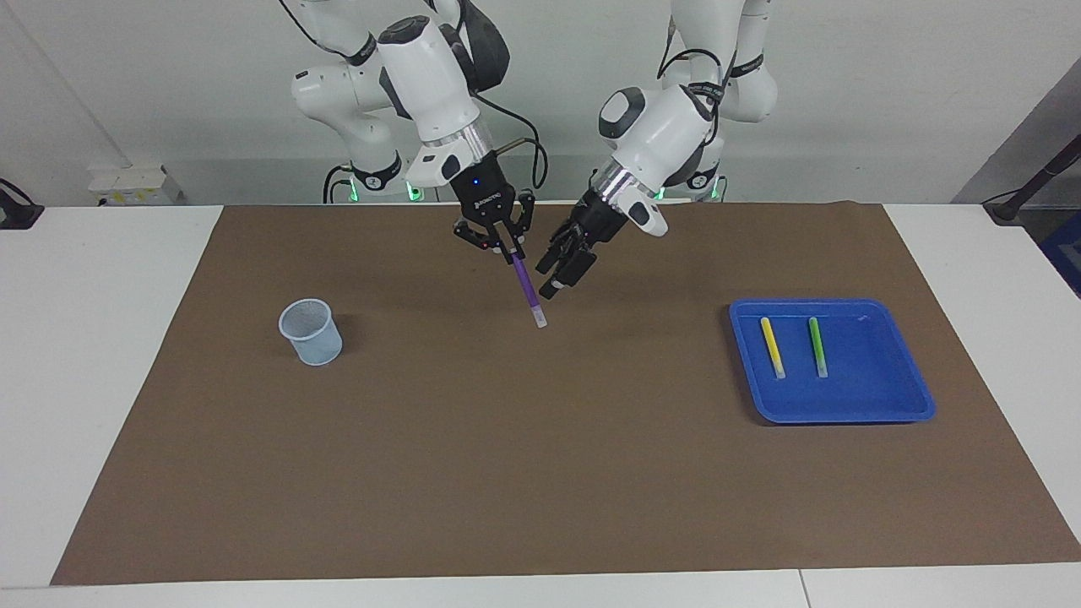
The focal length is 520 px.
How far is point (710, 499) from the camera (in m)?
0.856
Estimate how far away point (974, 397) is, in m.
0.972
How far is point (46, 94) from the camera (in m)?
1.603
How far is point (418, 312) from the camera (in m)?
1.061
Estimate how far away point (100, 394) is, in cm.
94.1
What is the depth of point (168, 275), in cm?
110.0
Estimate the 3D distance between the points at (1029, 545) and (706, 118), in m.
0.849
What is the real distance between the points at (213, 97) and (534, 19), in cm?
105.2
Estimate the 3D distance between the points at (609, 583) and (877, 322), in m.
0.750
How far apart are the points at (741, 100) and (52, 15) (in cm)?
184.4
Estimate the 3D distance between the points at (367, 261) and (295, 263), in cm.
15.7
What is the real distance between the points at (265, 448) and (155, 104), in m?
1.410
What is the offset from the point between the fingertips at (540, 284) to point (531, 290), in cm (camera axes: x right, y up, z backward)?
-1.5, -1.1, 0.4
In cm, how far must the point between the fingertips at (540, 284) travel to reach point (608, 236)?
13.6
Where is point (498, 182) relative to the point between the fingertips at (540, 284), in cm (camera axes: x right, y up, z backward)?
-5.9, 13.7, 10.0
